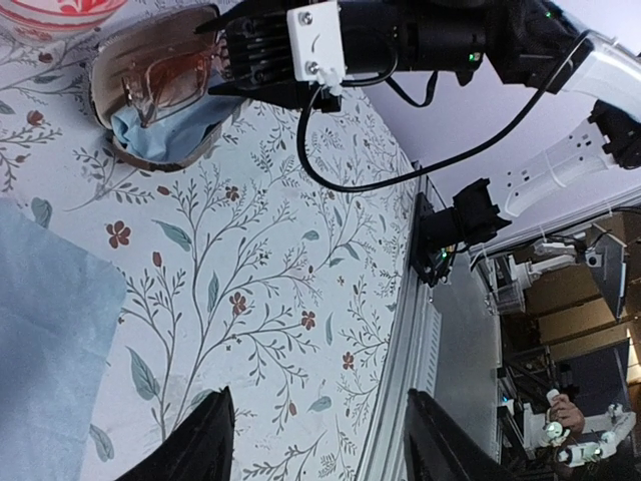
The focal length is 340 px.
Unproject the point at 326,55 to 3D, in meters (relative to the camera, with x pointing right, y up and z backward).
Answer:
(0.004, 0.089, -0.154)

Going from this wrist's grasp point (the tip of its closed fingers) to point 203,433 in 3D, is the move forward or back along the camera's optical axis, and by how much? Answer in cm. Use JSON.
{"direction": "back", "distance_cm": 2.5}

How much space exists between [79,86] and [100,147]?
52mm

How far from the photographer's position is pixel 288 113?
0.37m

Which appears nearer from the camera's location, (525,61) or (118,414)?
(118,414)

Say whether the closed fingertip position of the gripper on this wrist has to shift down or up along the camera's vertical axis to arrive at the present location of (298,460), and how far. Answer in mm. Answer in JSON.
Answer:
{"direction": "down", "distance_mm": 118}

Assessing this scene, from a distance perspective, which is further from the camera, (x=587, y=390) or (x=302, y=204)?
(x=587, y=390)

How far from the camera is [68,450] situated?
0.11 m

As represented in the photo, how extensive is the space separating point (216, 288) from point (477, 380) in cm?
58.2

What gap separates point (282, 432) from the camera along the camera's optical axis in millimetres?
222

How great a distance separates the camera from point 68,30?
0.14 m

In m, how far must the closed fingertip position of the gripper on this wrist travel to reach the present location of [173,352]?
0.13

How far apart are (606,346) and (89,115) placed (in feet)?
13.28

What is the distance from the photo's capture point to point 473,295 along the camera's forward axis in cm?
72.7

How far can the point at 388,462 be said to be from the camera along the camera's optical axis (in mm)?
297

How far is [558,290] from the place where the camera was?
442.0 centimetres

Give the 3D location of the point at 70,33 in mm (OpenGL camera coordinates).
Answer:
(-147, 120, -142)

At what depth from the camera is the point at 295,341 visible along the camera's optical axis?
0.27m

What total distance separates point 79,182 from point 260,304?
0.504 ft

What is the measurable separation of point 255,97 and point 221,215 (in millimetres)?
91

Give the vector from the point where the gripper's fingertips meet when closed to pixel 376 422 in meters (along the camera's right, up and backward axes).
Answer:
(0.059, -0.136, -0.213)

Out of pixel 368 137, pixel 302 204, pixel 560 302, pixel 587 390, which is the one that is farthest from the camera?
pixel 560 302

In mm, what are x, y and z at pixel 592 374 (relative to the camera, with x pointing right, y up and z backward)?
(2813, -1418, -2515)

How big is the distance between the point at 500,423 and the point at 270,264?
29.00 inches

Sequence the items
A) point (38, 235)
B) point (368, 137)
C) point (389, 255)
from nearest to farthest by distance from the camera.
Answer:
1. point (38, 235)
2. point (389, 255)
3. point (368, 137)

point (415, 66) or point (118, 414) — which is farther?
point (415, 66)

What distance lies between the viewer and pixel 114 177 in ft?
0.62
